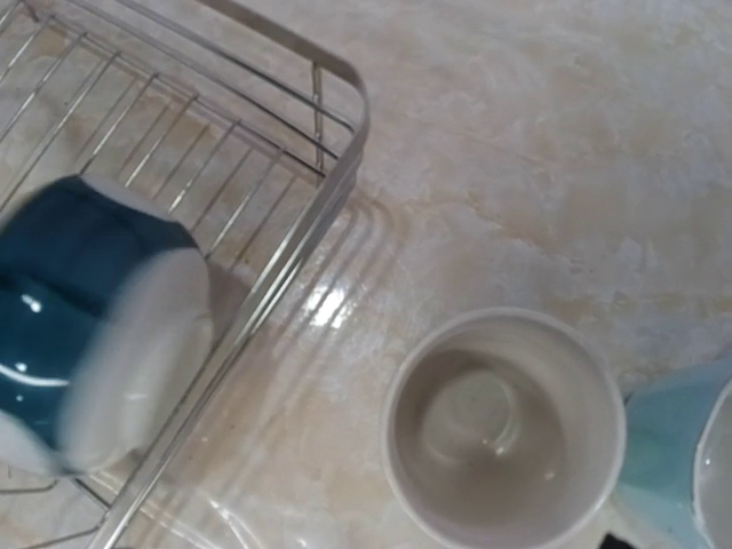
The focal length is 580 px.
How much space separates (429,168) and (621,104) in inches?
4.64

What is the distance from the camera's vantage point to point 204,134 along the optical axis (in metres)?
0.32

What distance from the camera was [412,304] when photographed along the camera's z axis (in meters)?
0.29

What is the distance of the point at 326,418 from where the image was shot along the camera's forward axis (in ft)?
0.93

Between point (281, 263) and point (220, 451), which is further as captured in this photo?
point (220, 451)

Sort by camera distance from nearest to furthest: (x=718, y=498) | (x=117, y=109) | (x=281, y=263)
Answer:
(x=281, y=263) → (x=718, y=498) → (x=117, y=109)

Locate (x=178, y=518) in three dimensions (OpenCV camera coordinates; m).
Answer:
(-0.092, 0.124, 0.277)

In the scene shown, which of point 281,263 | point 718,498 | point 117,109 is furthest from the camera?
point 117,109

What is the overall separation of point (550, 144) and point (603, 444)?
17.7 cm

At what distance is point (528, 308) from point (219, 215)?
0.17 m

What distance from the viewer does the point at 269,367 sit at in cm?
28.9

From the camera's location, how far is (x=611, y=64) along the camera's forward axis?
31.0 centimetres

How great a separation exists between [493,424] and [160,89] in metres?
0.26

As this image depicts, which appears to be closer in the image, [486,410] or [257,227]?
[486,410]

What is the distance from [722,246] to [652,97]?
3.65 inches

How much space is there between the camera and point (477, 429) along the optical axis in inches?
10.92

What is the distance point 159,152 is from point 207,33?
0.262 feet

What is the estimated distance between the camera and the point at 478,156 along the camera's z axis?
0.30m

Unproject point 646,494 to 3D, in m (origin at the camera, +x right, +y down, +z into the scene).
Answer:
(0.109, 0.084, 0.202)

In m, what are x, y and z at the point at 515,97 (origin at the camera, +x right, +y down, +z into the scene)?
(0.086, -0.098, 0.309)

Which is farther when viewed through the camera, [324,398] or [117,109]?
[117,109]

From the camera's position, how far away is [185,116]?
1.047ft

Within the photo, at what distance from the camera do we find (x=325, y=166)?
30.8 centimetres
